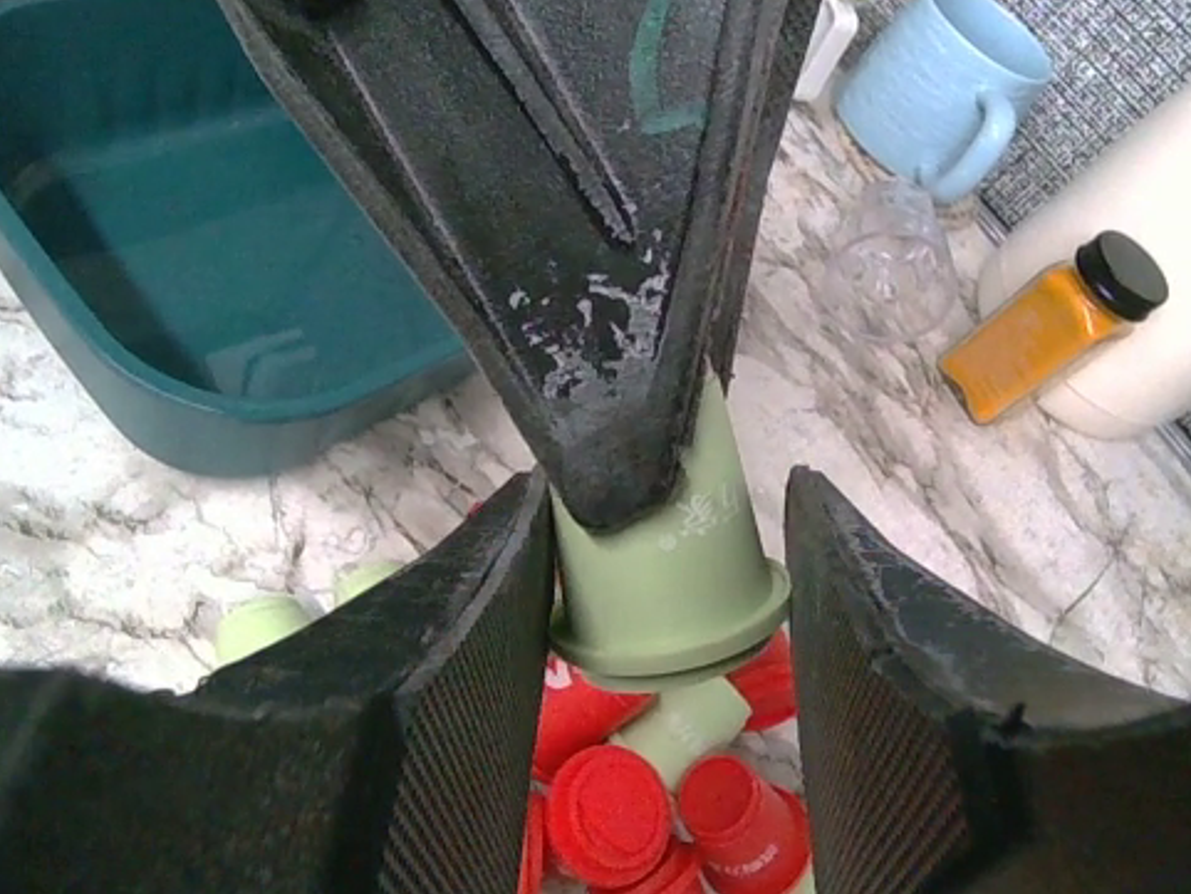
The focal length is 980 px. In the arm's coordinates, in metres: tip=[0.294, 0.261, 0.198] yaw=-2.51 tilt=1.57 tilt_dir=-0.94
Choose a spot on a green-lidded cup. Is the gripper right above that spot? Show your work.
Green-lidded cup: at (672, 600)
Where the gripper would land: (384, 815)
Gap right in the picture ~ 0.000 m
Gap up in the picture ~ -0.021 m (as if seen from straight overhead; perspective puts the point's pixel above the landing spot)
Picture right, in the arm's axes = (cos(yaw), sin(yaw)) = (cos(-2.51), sin(-2.51)) = (-0.807, -0.590)
Picture up, in the arm's axes = (-sin(yaw), cos(yaw)) = (0.590, -0.807)
Move = gap right * picture right + gap up * picture up = 0.000 * (-0.807, -0.590) + (-0.021) * (0.590, -0.807) = (-0.012, 0.017) m
New position = tip + move = (0.294, 0.261) + (-0.012, 0.017) = (0.282, 0.278) m
Length of the move = sqrt((-0.012)**2 + 0.017**2) = 0.021 m
Lined up (within 0.02 m)? 0.021 >= 0.02, so no
